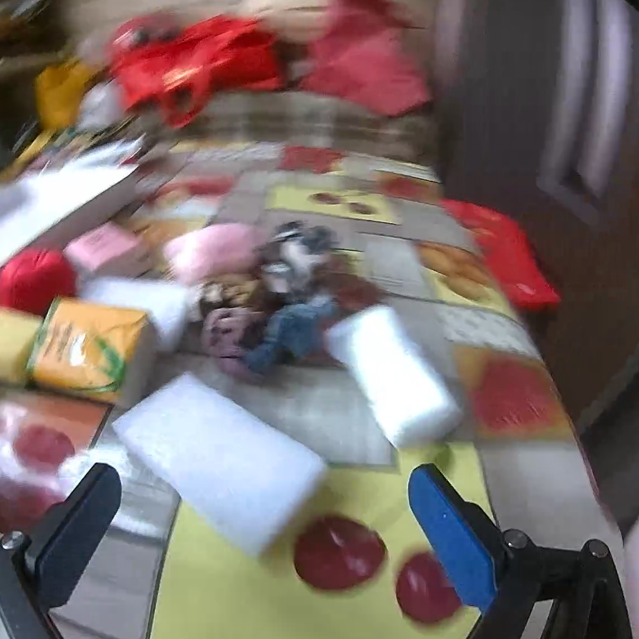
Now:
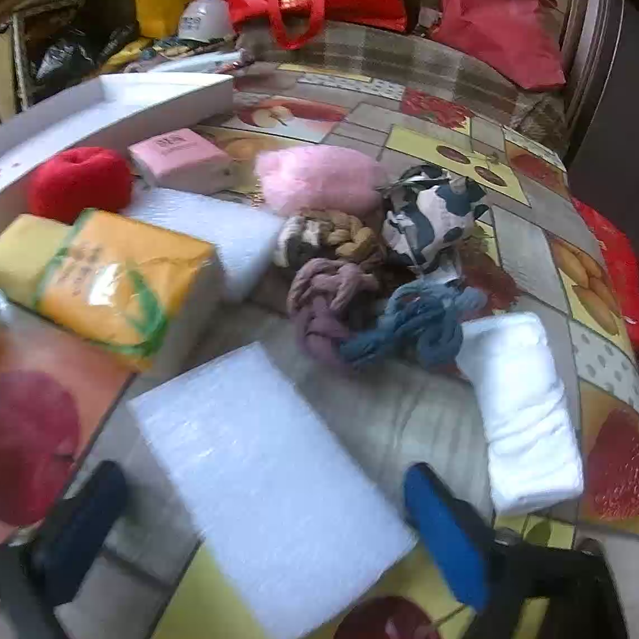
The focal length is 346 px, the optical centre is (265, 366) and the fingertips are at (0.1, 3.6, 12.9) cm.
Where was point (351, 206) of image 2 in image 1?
[239, 267]
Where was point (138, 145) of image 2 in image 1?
[73, 245]
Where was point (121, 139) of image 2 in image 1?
[58, 240]
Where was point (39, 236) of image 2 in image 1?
[14, 325]
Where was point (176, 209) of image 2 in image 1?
[115, 291]
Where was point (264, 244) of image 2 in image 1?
[181, 309]
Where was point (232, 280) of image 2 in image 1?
[164, 337]
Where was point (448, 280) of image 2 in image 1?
[323, 302]
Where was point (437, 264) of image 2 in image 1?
[315, 292]
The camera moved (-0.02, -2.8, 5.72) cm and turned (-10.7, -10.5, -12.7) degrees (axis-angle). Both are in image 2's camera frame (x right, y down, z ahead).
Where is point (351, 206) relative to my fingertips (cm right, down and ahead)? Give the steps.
In image 1: (239, 267)
Lens distortion: too large to triangulate
Estimated depth ≈ 15.7 cm
Right of the camera ≈ 4.3 cm
Down from the camera ≈ -8.1 cm
From the fingertips = (right, down, depth) - fingertips = (4.3, -8.1, 15.7) - (0.1, 3.6, 12.9) = (4.2, -11.7, 2.8) cm
Between the fingers? no
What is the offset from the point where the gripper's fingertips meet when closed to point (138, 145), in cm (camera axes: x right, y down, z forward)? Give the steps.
In image 1: (73, 245)
Lens distortion: too large to triangulate
Estimated depth ≈ 19.9 cm
Right of the camera ≈ -9.2 cm
Down from the camera ≈ -15.9 cm
From the fingertips = (right, down, depth) - fingertips = (-9.2, -15.9, 19.9) - (0.1, 3.6, 12.9) = (-9.3, -19.5, 7.0) cm
Between the fingers? no
